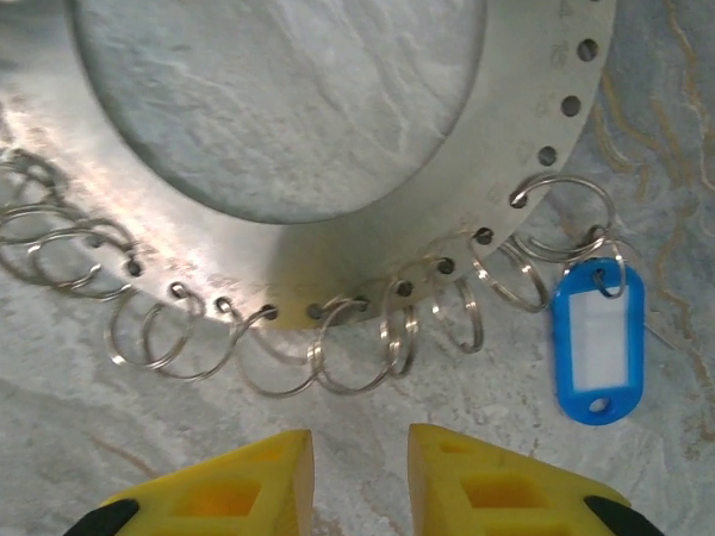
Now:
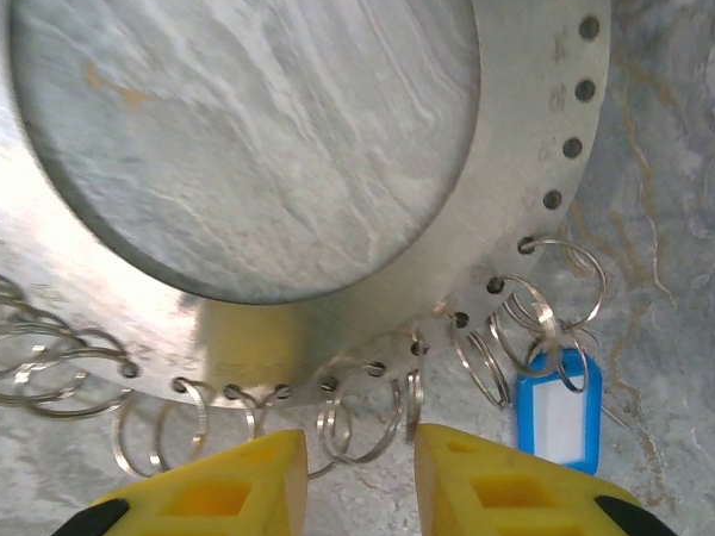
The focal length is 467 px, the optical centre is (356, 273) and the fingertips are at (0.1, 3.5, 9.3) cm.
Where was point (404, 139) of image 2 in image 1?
[434, 24]
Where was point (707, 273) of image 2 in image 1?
out of view
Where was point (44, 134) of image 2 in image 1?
[108, 23]
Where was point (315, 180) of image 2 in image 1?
[348, 66]
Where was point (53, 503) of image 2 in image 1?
[107, 387]
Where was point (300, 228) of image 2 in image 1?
[334, 114]
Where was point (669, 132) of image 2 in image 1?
out of view
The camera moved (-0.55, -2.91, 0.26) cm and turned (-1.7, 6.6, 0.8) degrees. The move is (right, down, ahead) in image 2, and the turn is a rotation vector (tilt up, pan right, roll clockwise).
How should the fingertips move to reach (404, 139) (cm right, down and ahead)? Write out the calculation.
In image 1: (434, 24)
Lens distortion: small
With the camera's turn undone = (434, 24) rotated by (1.7, -6.6, -0.8) degrees = (377, 8)
Disparity in y = 8 - 139 = -131 px
Pixels from centre = 8 - 273 = -265 px
Depth = (focal length × move down - pixels from centre × move ahead) / disparity = (467 × (-2.91) - (-265) × 0.26) / (-131) = (-1358.97 - (-68.9)) / (-131) = -1290.07 / (-131) = 9.8 cm
Right of the camera = (x - centre x) × depth / focal length = (404 - 356) × 9.8 / 467 = 1.0 cm
Down from the camera = (y - centre y) × depth / focal length = (139 - 273) × 9.8 / 467 = -2.8 cm
From the fingertips = (right, down, depth) - fingertips = (1.0, -2.8, 9.8) - (0.1, 3.5, 9.3) = (0.9, -6.3, 0.5) cm
Between the fingers? no
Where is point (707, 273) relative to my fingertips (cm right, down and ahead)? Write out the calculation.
In image 1: out of view, so can't triangulate
Depth ≈ 11.7 cm
Right of the camera = (x - centre x) × depth / focal length = (707 - 356) × 11.7 / 467 = 8.8 cm
Down from the camera = (y - centre y) × depth / focal length = (273 - 273) × 11.7 / 467 = 0.0 cm
From the fingertips = (right, down, depth) - fingertips = (8.8, 0.0, 11.7) - (0.1, 3.5, 9.3) = (8.7, -3.5, 2.4) cm
Between the fingers? no
